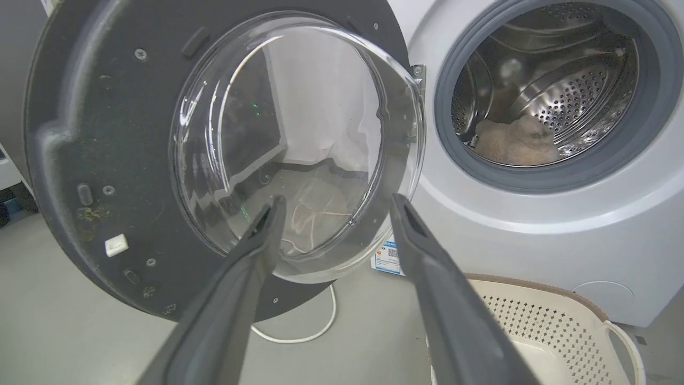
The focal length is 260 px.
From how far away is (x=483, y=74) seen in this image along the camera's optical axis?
0.74m

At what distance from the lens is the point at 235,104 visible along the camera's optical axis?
9.15 inches

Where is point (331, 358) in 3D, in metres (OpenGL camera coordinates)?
(-0.023, -0.384, -0.574)

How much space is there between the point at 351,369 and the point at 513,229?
44.9 cm

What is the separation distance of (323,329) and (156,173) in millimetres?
560

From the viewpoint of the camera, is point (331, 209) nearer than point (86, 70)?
No

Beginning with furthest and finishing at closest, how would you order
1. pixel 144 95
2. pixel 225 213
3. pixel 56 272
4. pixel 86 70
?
1. pixel 56 272
2. pixel 225 213
3. pixel 144 95
4. pixel 86 70

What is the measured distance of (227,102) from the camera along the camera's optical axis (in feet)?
0.74

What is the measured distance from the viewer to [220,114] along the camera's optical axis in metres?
0.23

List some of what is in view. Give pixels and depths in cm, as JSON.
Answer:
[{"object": "washing machine door", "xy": [106, 134], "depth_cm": 18.9}, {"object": "cream basket", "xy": [539, 321], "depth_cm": 52.0}]

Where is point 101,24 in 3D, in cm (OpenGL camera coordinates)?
(-16.8, 11.3, -17.1)

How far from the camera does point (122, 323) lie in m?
0.71

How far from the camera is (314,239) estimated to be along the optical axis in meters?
0.33

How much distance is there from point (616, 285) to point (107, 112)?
0.82 m

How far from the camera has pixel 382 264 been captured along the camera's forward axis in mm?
717

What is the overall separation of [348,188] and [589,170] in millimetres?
428

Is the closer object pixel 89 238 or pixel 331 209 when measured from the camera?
pixel 89 238

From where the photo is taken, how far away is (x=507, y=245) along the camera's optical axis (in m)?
0.54
